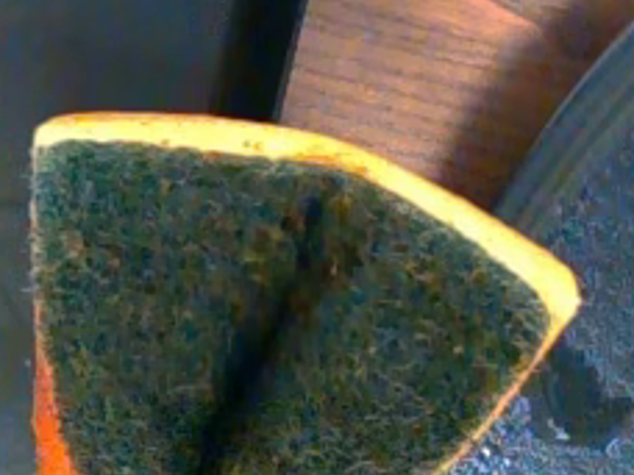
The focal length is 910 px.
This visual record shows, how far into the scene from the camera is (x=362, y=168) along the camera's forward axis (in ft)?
0.288

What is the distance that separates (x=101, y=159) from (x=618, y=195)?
5.65 inches

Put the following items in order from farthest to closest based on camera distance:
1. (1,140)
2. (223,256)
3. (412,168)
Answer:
(412,168) → (1,140) → (223,256)

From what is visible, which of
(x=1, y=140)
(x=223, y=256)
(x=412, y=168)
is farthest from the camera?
(x=412, y=168)

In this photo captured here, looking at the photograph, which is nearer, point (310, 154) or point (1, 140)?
point (310, 154)

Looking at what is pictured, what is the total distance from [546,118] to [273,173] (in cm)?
12.8

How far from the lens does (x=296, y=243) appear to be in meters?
0.088

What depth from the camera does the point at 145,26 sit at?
18.0cm

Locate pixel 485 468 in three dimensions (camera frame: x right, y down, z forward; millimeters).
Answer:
(35, 50, 198)

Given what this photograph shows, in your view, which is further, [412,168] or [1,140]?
[412,168]

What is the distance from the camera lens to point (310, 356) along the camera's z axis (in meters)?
0.087

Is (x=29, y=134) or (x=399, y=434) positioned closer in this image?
(x=399, y=434)

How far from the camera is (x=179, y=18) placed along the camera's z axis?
0.181 metres

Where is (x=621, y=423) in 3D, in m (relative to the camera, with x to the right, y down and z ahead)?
(0.065, 0.041, 0.204)

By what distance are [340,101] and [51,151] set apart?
0.111 meters

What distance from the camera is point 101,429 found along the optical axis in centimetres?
8.5

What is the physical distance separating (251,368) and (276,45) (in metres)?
0.094

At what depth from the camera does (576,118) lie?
18.4cm

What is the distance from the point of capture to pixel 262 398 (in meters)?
0.088

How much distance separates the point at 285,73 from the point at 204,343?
8.5cm

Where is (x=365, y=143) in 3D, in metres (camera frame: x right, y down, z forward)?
(0.009, -0.020, 0.193)

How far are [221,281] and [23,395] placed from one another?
0.350ft

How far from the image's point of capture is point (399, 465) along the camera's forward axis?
0.287 ft
